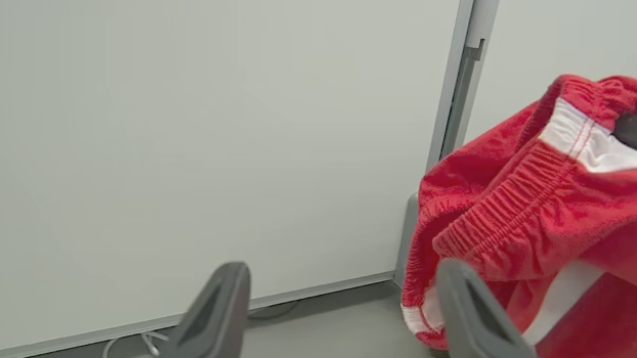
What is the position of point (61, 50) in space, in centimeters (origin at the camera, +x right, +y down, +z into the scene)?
(-27.6, -13.7, 57.7)

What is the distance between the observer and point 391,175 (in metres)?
0.834

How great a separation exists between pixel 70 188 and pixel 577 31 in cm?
83.4

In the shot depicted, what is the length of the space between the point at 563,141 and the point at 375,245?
70.6cm

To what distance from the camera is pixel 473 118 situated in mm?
865

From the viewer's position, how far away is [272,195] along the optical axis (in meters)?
0.754

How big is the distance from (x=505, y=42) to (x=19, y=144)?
27.91 inches

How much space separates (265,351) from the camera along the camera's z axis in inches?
31.76

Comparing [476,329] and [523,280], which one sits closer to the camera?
[476,329]

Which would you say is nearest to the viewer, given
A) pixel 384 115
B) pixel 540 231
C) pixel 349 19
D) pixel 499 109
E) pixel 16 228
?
pixel 540 231

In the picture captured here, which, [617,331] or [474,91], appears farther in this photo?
[474,91]

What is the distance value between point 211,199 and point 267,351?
27.9cm

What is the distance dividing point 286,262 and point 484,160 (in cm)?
59.2

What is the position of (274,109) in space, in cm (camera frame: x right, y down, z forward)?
(-5.7, -9.3, 70.5)

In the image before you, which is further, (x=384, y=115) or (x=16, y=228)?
(x=384, y=115)

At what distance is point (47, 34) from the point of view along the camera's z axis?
56.6 centimetres

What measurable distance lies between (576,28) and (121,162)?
764 mm

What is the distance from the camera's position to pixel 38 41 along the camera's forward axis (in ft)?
1.856

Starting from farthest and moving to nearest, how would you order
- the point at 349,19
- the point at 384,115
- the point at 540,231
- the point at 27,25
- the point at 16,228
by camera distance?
the point at 384,115, the point at 349,19, the point at 16,228, the point at 27,25, the point at 540,231

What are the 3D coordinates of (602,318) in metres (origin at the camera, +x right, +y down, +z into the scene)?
(0.120, 0.058, 0.195)

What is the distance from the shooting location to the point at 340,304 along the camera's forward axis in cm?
93.9

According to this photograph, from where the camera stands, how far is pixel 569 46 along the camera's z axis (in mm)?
876

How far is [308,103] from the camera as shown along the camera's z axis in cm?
72.3
